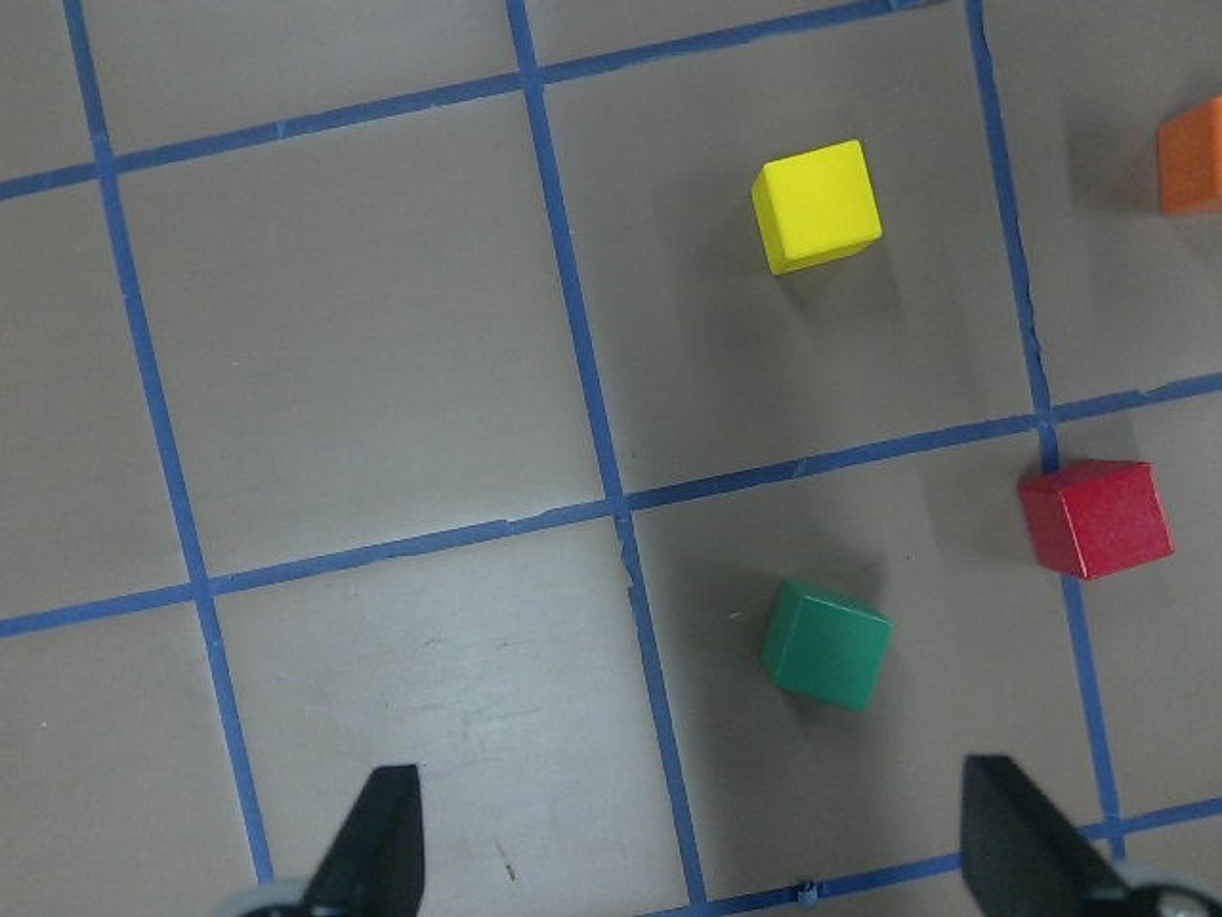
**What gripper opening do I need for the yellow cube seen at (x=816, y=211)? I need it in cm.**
roughly 5.8 centimetres

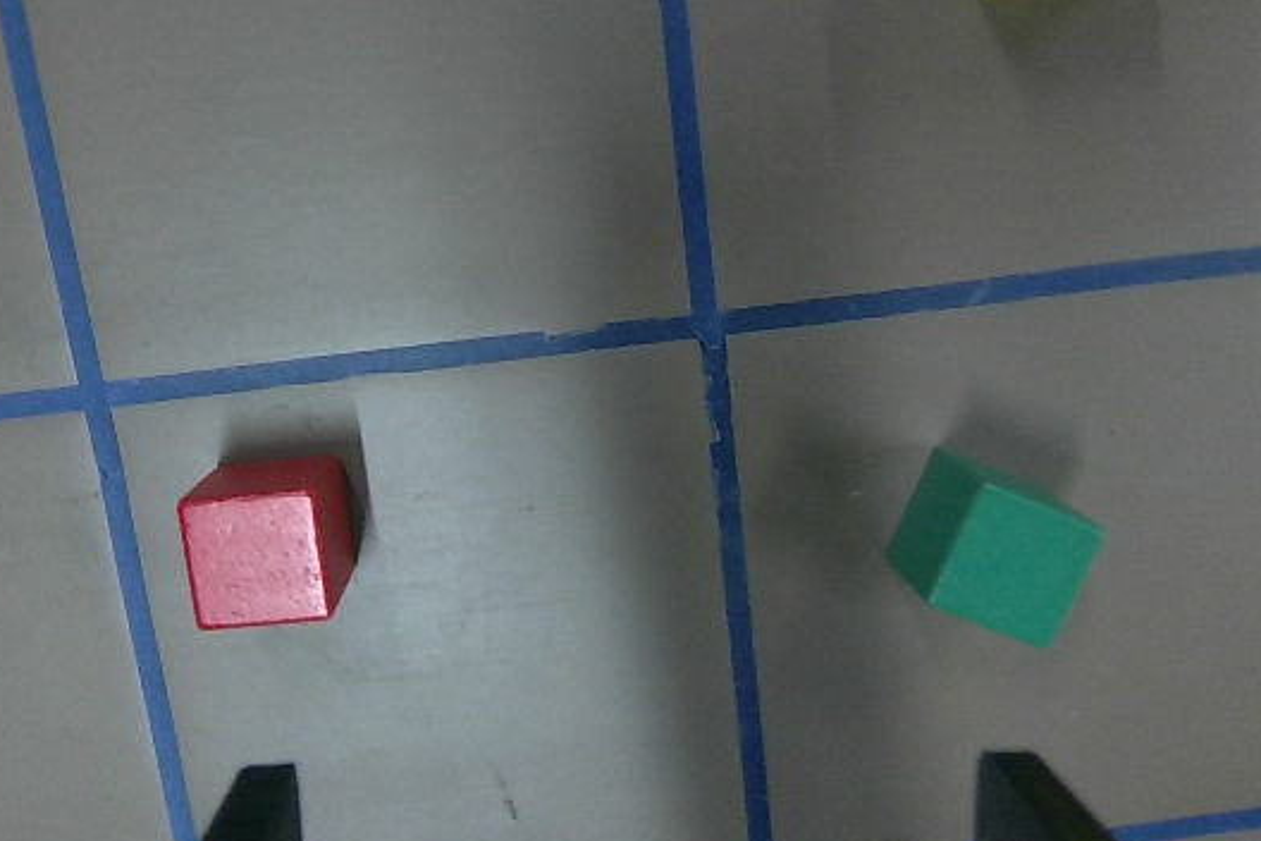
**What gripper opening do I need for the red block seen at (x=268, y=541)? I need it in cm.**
roughly 6.4 centimetres

